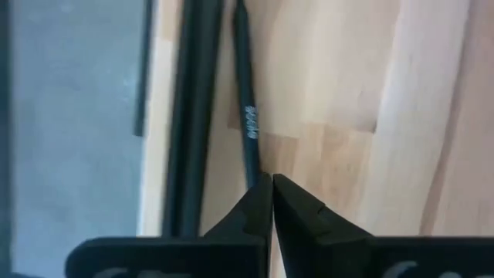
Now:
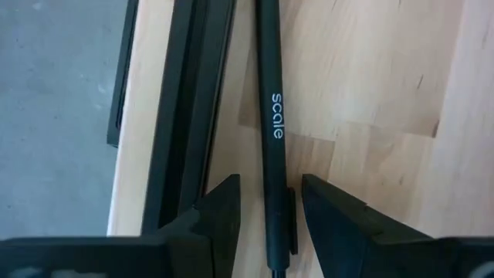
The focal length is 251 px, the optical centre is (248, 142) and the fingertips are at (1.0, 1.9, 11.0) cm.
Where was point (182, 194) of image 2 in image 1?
[188, 181]
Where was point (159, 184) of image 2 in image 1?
[172, 174]
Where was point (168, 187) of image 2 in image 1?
[178, 176]
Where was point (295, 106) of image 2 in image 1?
[267, 108]
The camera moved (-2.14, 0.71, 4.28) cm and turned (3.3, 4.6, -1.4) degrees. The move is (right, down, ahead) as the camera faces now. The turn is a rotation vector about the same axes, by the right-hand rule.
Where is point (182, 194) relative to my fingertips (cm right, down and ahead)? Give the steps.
Same point in image 1: (188, 181)
Lens distortion: small
Corrected for the turn = (188, 181) rotated by (-3.3, -4.6, 1.4) degrees = (164, 195)
Shift in x = 164 - 182 = -18 px
Pixels from centre = 164 - 248 = -84 px
Depth = (focal length × move right - pixels from centre × move ahead) / shift = (251 × (-2.14) - (-84) × 4.28) / (-18) = (-537.14 - (-359.52)) / (-18) = -177.62 / (-18) = 9.9 cm
Right of the camera = (x - centre x) × depth / focal length = (182 - 248) × 9.9 / 251 = -2.6 cm
Down from the camera = (y - centre y) × depth / focal length = (194 - 142) × 9.9 / 251 = 2.1 cm
Offset = (right, down, depth) - fingertips = (-2.6, 2.1, 9.9) - (1.0, 1.9, 11.0) = (-3.6, 0.2, -1.1) cm
Between the fingers? maybe
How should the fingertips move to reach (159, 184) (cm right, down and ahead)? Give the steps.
Same point in image 1: (172, 174)
Lens distortion: small, but there's too little parallax to triangulate reliably
Depth ≈ 10.2 cm
Right of the camera = (x - centre x) × depth / focal length = (159 - 248) × 10.2 / 251 = -3.6 cm
Down from the camera = (y - centre y) × depth / focal length = (184 - 142) × 10.2 / 251 = 1.7 cm
Offset = (right, down, depth) - fingertips = (-3.6, 1.7, 10.2) - (1.0, 1.9, 11.0) = (-4.6, -0.2, -0.8) cm
Between the fingers? maybe
